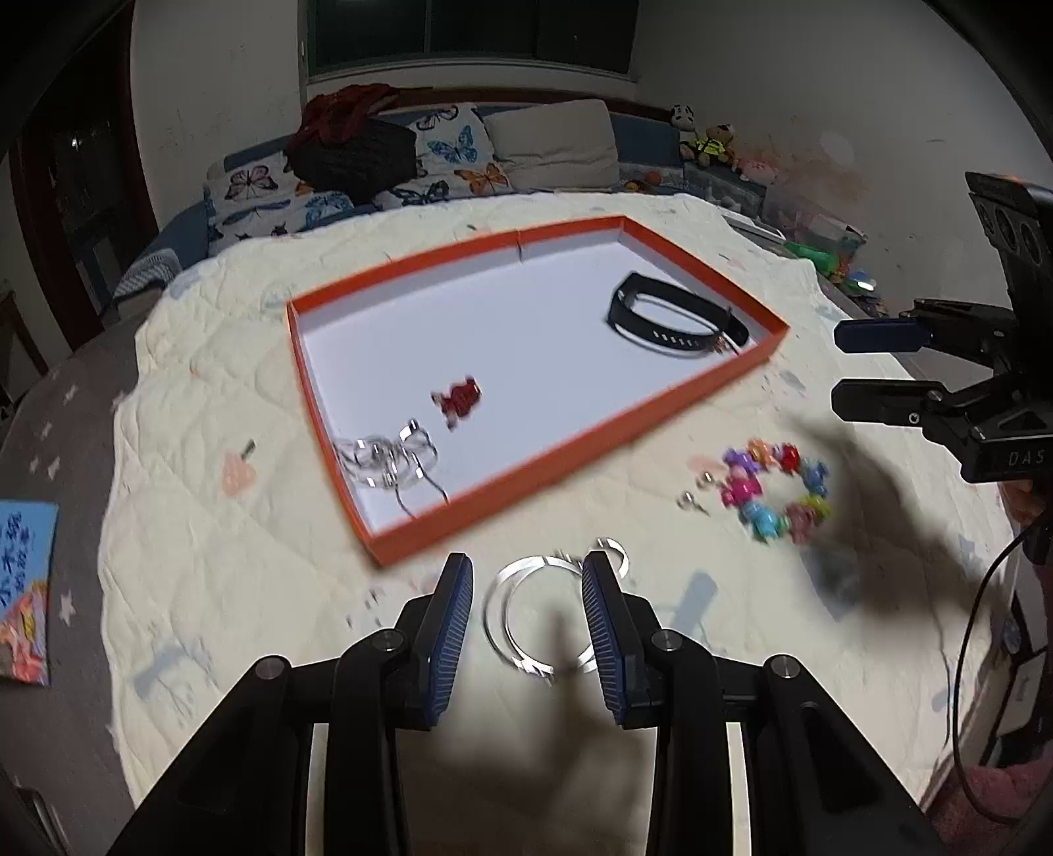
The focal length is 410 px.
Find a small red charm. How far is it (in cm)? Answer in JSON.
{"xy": [459, 400], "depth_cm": 20.6}
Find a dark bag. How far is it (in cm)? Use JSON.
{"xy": [359, 159], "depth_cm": 107.2}
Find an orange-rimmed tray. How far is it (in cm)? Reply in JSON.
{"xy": [665, 396], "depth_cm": 18.8}
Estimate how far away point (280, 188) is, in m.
1.046
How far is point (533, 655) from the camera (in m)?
0.141
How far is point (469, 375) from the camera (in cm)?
22.3
